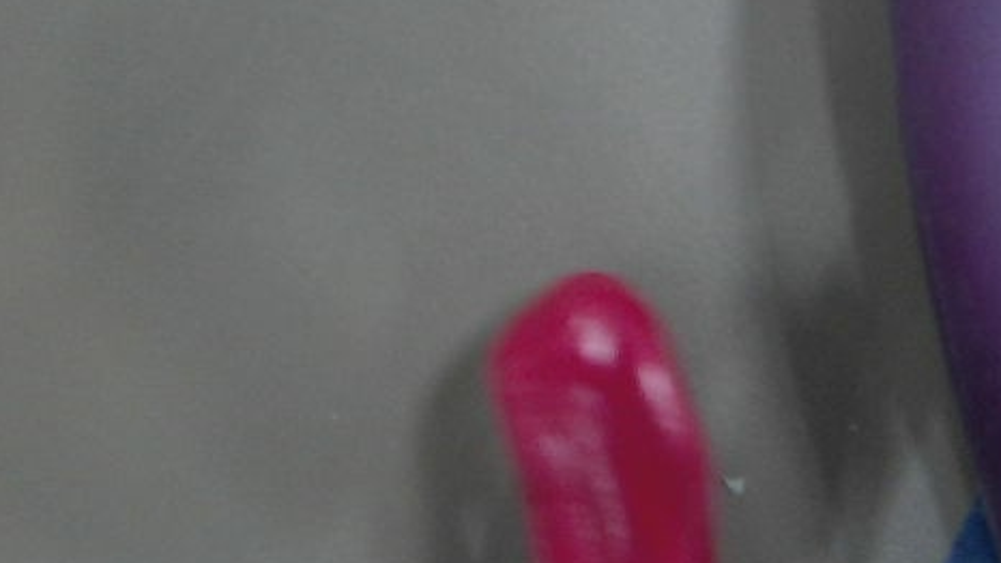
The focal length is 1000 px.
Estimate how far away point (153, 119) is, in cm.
15.7
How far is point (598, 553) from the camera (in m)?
0.142
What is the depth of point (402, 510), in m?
0.160
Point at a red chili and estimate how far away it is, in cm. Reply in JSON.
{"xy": [604, 432], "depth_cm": 14.3}
